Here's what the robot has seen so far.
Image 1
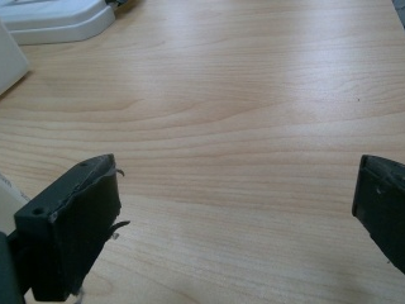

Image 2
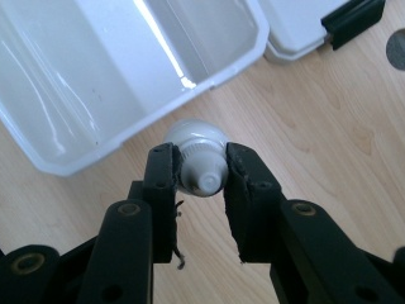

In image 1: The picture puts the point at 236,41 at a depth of 25 centimeters.
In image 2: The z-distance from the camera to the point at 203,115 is 31 centimeters.
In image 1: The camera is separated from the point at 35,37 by 34 centimeters.
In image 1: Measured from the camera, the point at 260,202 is 13 centimeters away.
